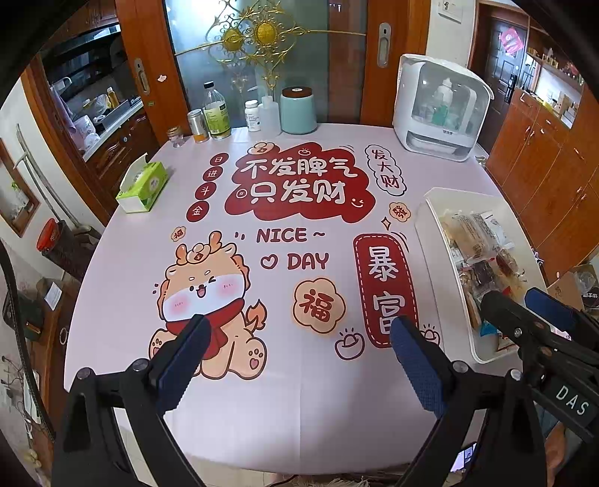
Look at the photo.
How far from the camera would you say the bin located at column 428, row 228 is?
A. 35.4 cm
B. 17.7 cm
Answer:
A. 35.4 cm
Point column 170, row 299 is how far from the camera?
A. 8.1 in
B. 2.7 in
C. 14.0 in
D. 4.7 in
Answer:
C. 14.0 in
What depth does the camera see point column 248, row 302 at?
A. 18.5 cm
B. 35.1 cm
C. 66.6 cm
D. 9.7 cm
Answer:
B. 35.1 cm
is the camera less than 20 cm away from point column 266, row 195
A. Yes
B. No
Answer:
B. No
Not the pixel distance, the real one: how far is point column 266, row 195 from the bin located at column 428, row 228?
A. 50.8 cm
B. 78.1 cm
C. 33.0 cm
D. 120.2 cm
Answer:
C. 33.0 cm
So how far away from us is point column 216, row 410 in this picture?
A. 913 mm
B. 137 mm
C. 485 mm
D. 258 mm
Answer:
D. 258 mm
